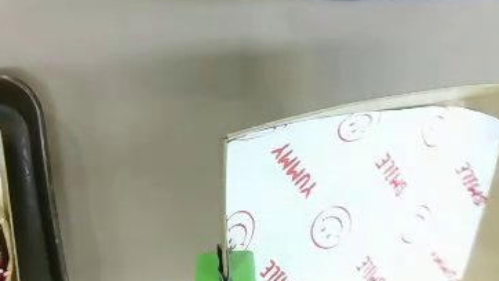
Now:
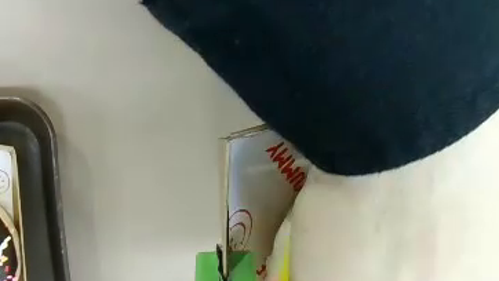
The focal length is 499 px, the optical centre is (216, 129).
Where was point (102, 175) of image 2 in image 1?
[96, 157]
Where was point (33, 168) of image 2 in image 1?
[22, 154]
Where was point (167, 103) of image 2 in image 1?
[161, 75]
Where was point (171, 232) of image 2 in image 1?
[174, 215]
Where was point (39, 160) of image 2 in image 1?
[28, 144]
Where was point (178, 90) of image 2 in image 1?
[172, 60]
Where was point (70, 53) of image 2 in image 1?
[57, 28]
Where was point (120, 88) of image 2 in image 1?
[111, 62]
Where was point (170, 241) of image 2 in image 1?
[173, 226]
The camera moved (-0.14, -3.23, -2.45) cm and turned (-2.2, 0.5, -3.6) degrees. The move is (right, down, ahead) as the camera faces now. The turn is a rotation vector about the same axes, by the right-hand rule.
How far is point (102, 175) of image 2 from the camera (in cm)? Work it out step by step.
In image 1: (96, 157)
Lens distortion: small
Corrected for the turn = (96, 157) rotated by (2.2, -0.5, 3.6) degrees = (91, 130)
Parallax in y = 130 - 175 = -45 px
Pixels from centre = 130 - 129 = 1 px
Depth = (focal length × move down - pixels from centre × move ahead) / parallax = (499 × (-3.23) - 1 × (-2.45)) / (-45) = (-1611.77 - (-2.45)) / (-45) = -1609.32 / (-45) = 35.8 cm
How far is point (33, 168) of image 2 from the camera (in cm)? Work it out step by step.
In image 1: (22, 154)
Lens distortion: too large to triangulate
Estimated depth ≈ 34.0 cm
